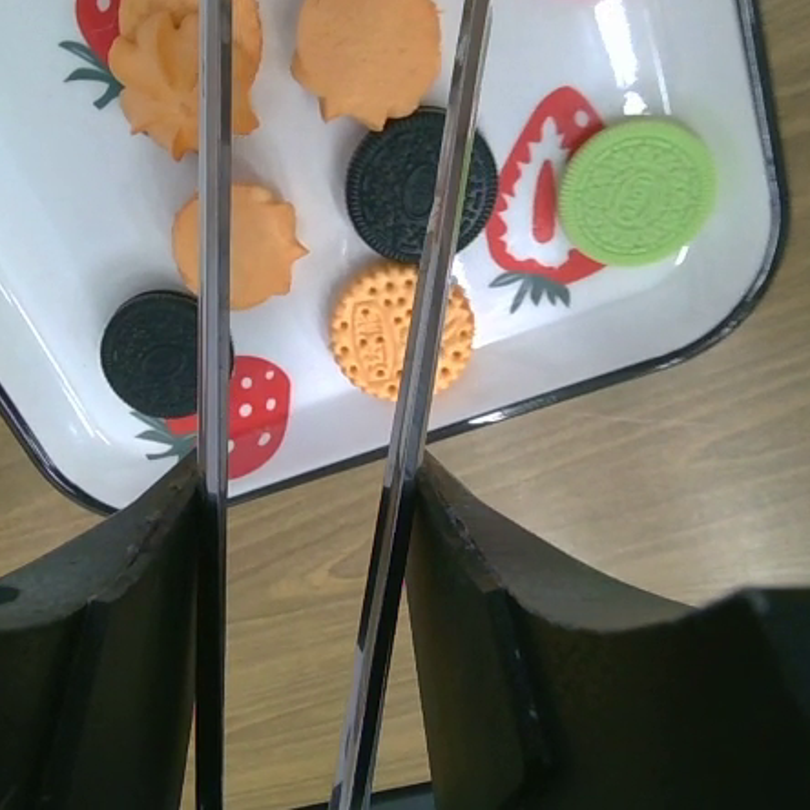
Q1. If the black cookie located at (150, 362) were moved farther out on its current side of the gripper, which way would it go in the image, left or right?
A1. Left

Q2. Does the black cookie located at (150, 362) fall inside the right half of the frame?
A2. No

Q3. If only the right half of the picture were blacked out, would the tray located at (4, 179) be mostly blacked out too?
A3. No

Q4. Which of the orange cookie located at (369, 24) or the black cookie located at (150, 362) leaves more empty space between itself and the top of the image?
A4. The black cookie

